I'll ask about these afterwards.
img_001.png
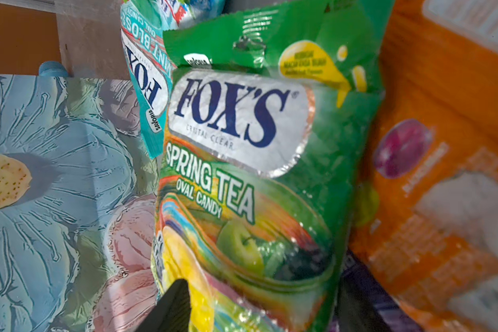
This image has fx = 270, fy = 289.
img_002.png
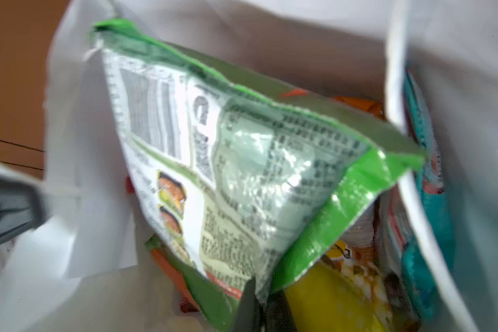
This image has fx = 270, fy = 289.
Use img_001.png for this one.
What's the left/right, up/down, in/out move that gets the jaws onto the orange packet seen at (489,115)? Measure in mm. 51 right / 65 up / 7 back
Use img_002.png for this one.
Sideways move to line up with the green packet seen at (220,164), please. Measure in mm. 13 left
